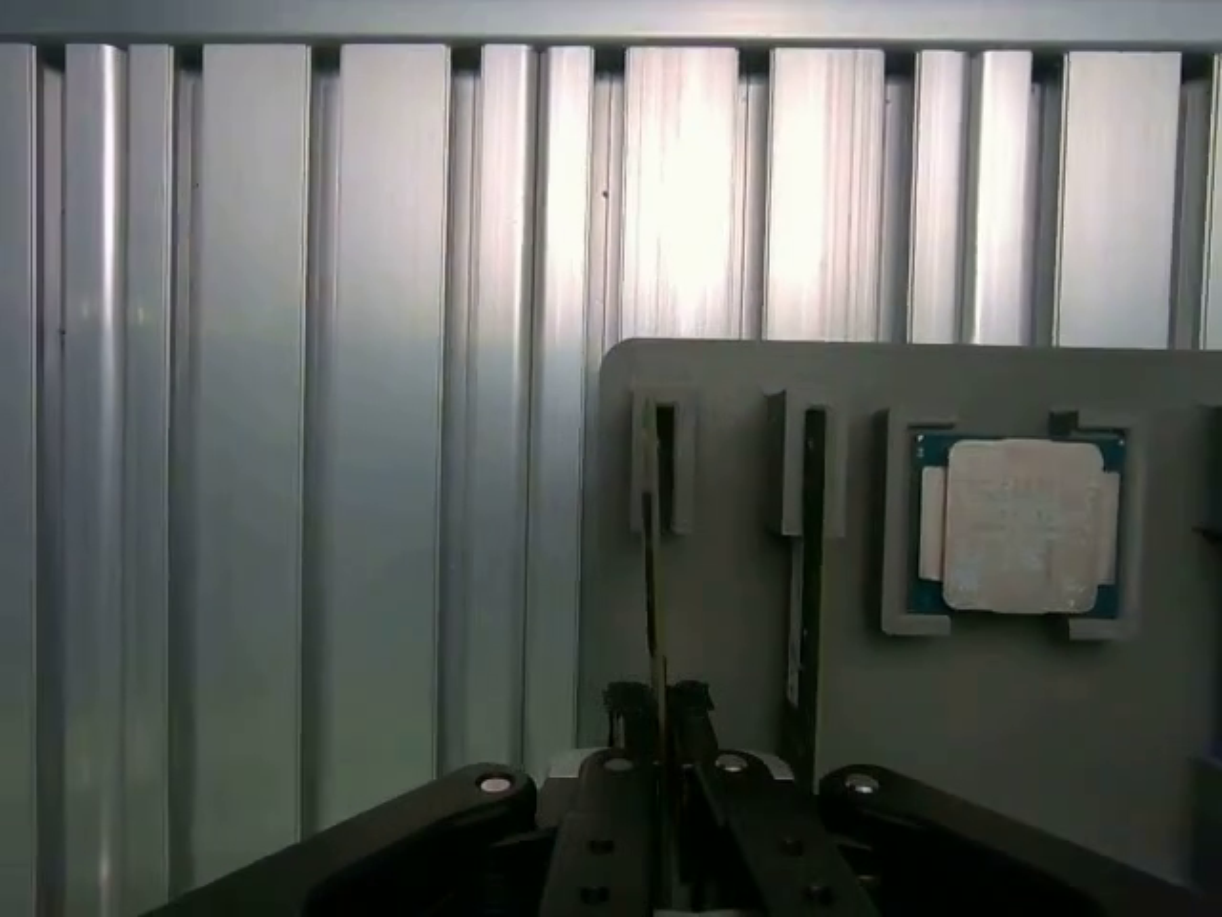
**Question:** Please work out how wide the square silver processor chip is. (in cm) Digits only.
**Answer:** 4.0

**Question:** Camera-to-grey holder plate range? (in cm) Digits only.
**Answer:** 20.0

**Question:** The square silver processor chip at (1022,528) to the ribbed aluminium table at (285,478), how far? (in cm) Digits only.
**Answer:** 19.6

**Question:** How far from the camera would you say the ribbed aluminium table is? (in cm) Digits only.
**Answer:** 21.1

